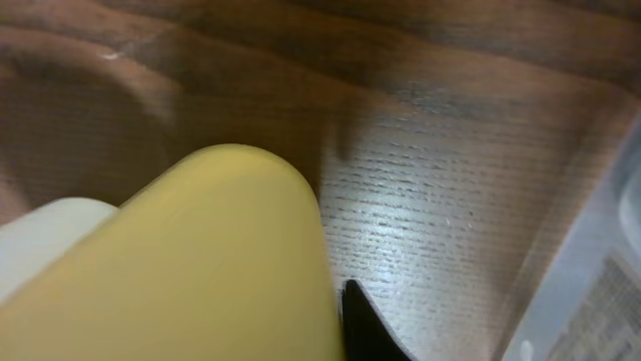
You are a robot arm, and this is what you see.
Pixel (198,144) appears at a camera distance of 11.5 cm.
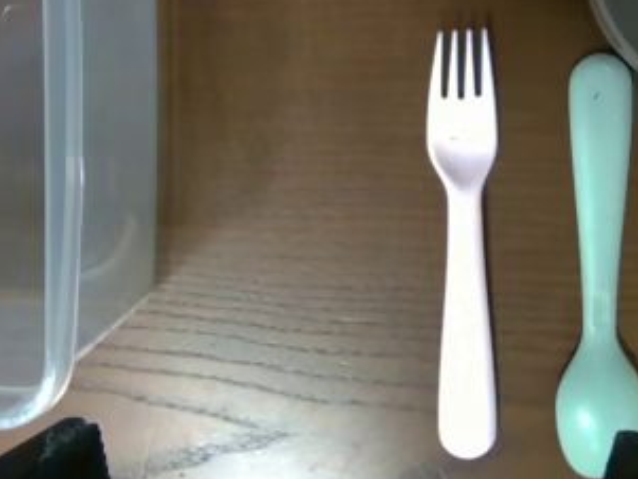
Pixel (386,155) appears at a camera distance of 25.9 cm.
